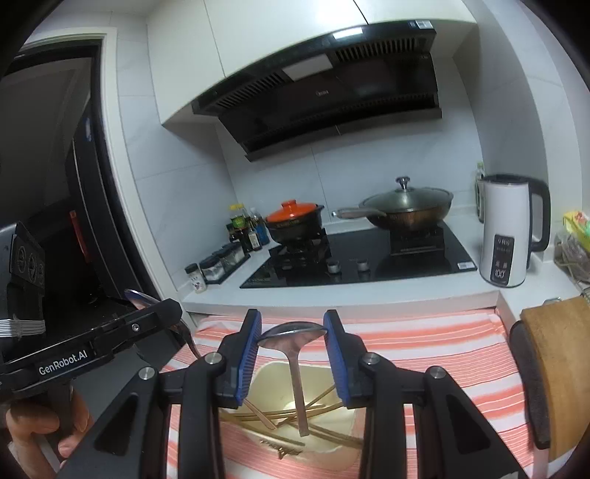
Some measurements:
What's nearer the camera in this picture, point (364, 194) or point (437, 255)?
point (437, 255)
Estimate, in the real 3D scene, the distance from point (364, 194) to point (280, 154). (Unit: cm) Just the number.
44.1
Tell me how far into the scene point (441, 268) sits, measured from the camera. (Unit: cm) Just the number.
51.4
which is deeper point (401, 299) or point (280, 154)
point (280, 154)
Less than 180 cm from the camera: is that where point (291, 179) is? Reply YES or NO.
YES
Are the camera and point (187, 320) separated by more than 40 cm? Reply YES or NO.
YES
